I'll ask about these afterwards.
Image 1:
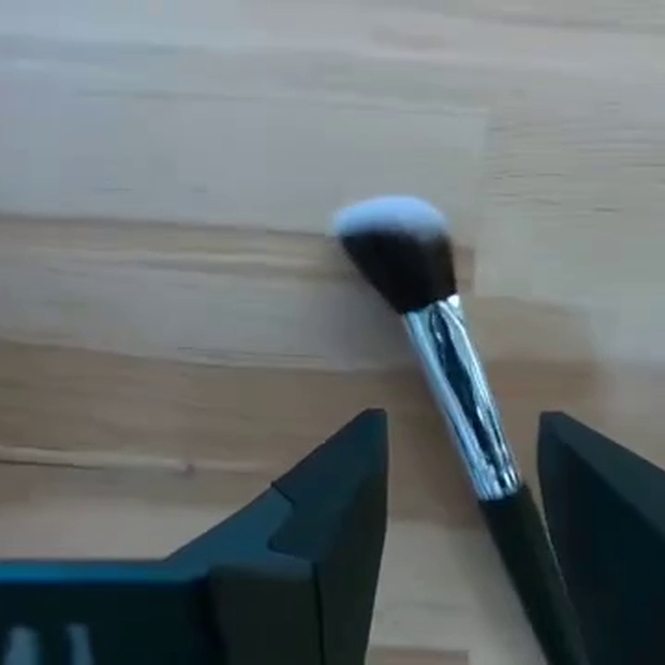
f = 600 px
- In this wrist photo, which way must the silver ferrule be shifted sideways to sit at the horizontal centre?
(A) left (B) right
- (A) left
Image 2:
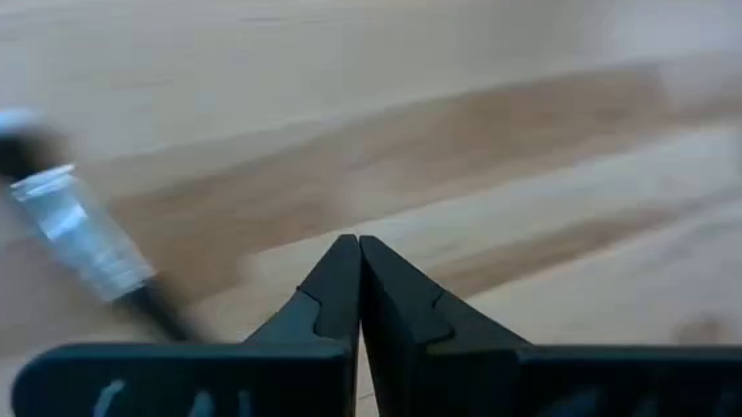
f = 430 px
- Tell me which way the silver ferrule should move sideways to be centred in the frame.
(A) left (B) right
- (B) right
